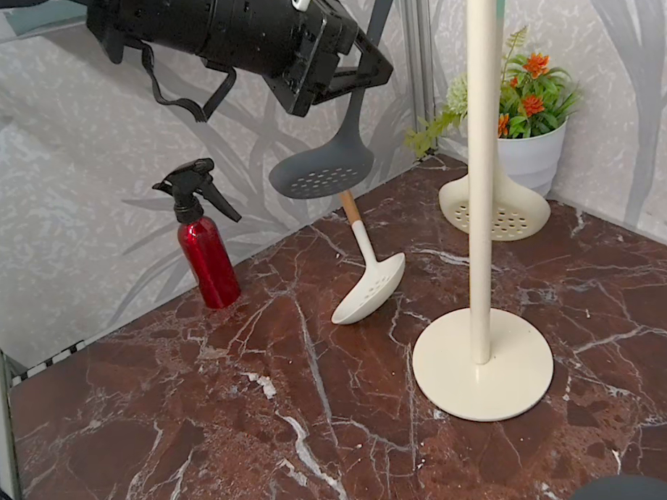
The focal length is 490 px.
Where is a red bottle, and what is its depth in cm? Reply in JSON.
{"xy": [189, 181], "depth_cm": 54.0}
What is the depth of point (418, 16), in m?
0.796
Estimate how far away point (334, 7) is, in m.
0.322
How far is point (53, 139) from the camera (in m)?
0.583
